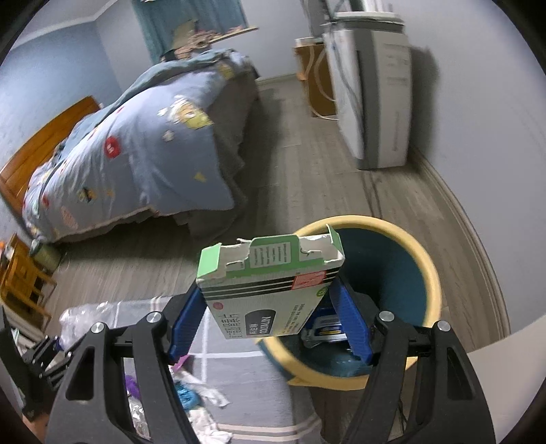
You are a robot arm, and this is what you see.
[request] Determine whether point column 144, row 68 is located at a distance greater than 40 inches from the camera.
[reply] Yes.
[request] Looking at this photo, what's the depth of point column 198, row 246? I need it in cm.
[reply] 73 centimeters from the camera.
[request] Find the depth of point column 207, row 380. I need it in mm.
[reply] Close to 234 millimeters.
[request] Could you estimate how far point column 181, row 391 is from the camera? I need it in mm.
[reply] Maybe 207 millimeters.
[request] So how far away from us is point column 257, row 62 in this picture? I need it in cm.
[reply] I'd estimate 223 centimeters.
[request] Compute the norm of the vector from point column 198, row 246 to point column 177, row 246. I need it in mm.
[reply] I'd say 109 millimeters.
